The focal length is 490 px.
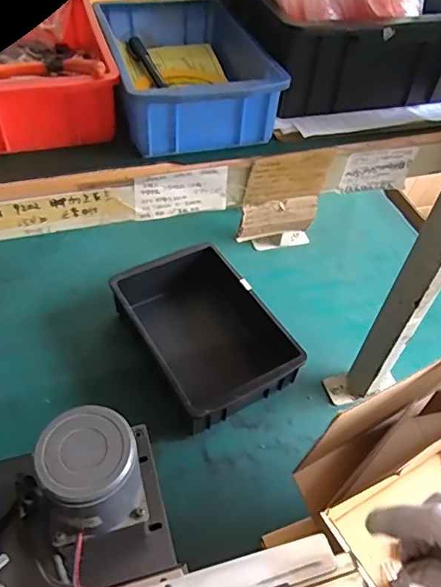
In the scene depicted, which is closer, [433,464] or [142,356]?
[433,464]

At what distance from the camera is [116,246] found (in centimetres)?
96.4

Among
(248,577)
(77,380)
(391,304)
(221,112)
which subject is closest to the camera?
(248,577)

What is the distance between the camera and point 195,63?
0.495m

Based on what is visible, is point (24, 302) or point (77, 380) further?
point (24, 302)

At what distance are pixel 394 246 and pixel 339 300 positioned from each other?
0.200 m

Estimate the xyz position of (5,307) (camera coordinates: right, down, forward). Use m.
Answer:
(-0.372, 0.024, 0.844)

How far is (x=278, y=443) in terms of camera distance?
2.403 ft

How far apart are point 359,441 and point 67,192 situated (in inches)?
14.75

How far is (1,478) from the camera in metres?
0.474

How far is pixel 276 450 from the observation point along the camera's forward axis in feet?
2.375

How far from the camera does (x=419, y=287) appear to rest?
59.9 cm

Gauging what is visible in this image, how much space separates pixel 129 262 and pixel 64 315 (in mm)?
164

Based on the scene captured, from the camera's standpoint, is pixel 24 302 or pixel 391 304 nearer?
pixel 391 304

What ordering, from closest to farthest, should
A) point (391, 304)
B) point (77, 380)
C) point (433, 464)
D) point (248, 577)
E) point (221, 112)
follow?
point (248, 577) < point (221, 112) < point (433, 464) < point (391, 304) < point (77, 380)

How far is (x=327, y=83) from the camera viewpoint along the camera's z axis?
435 mm

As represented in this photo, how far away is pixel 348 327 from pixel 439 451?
1.135ft

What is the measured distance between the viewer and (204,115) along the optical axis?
1.302 ft

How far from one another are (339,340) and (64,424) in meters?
0.577

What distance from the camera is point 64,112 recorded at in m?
0.386

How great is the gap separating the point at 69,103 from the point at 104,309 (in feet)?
1.722

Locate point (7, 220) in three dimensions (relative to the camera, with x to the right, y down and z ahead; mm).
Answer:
(-174, -60, 399)

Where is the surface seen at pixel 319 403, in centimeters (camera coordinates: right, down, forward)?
(15.8, 17.4, 77.7)
